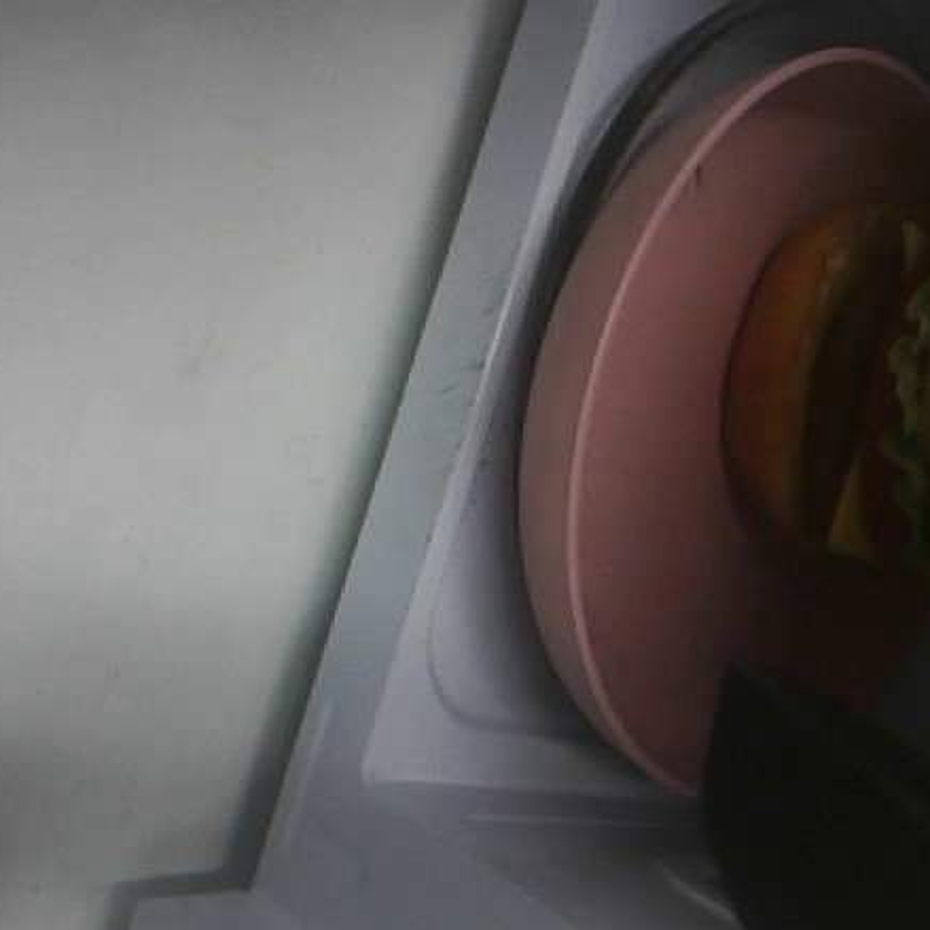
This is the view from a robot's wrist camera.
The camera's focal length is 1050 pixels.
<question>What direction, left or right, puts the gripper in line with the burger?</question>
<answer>Right</answer>
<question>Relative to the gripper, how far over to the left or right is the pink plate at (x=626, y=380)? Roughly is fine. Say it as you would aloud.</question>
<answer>Nine centimetres right</answer>
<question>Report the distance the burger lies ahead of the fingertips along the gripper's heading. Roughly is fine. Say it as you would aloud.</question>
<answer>Eighteen centimetres</answer>
